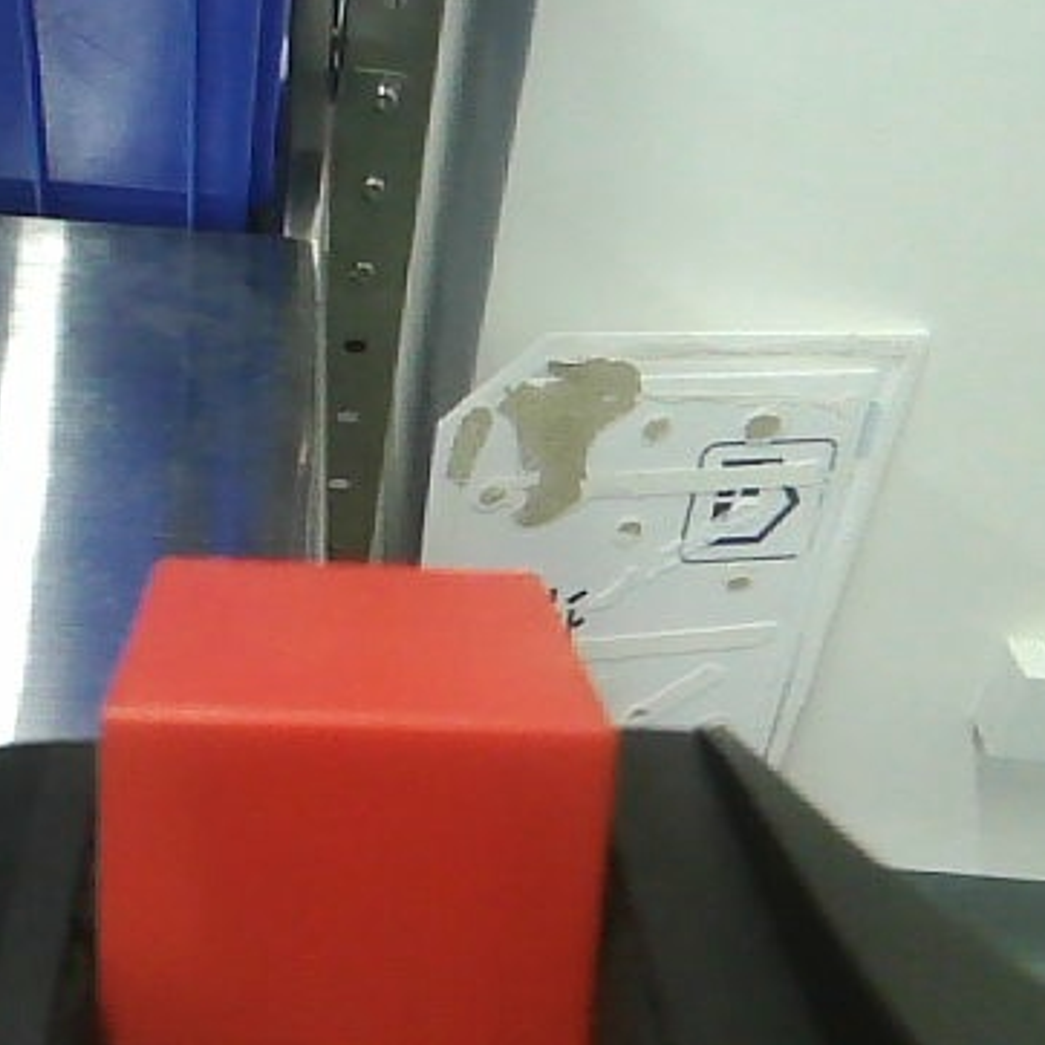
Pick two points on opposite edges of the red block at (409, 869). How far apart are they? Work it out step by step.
True span ≈ 3.2 cm
Edges: (101, 858), (603, 876)
Span in the image = sqrt((603 - 101)^2 + (876 - 858)^2) = 502 px
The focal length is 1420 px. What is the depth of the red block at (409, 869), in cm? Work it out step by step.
Distance = focal length * true span / span in the image = 1420 * 3.2 / 502 = 9.1 cm
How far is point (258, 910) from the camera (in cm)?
9.2
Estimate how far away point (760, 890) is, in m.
0.094
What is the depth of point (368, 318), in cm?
78.7
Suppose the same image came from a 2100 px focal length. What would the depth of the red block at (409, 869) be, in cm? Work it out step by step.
Distance = focal length * true span / span in the image = 2100 * 3.2 / 502 = 13.4 cm
